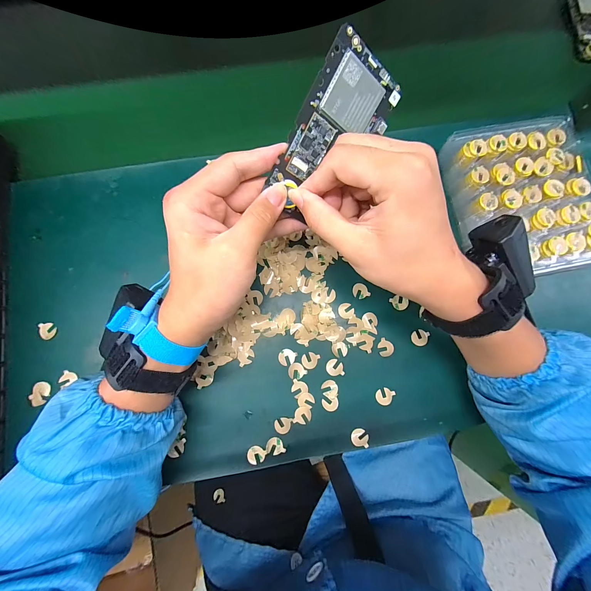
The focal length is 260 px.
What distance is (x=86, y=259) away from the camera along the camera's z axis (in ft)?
0.988

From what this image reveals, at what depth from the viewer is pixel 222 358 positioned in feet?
0.924

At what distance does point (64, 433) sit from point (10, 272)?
0.740 ft

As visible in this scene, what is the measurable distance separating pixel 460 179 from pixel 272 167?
8.97 inches

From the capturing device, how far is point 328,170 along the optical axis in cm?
17.3

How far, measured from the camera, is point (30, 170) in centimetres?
33.8

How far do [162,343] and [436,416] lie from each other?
0.282 m

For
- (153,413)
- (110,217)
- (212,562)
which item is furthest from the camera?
(212,562)

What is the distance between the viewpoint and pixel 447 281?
0.183m

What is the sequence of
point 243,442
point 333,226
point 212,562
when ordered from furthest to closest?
point 212,562
point 243,442
point 333,226

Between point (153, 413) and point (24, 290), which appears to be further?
point (24, 290)

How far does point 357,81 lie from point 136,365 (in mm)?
265

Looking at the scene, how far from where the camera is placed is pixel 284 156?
0.653ft

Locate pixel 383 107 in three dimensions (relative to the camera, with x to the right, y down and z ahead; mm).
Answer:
(70, -149, 208)

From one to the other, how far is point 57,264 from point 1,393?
0.145 m

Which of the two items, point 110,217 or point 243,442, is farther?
point 110,217

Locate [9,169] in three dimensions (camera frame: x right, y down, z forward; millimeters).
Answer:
(-344, -151, 315)

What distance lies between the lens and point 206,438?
0.275 metres

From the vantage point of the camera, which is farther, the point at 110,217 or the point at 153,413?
the point at 110,217

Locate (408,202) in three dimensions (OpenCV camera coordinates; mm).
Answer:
(66, -54, 153)

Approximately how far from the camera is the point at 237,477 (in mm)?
431

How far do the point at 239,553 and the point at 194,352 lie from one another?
13.93 inches

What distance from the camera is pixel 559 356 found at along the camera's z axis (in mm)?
206
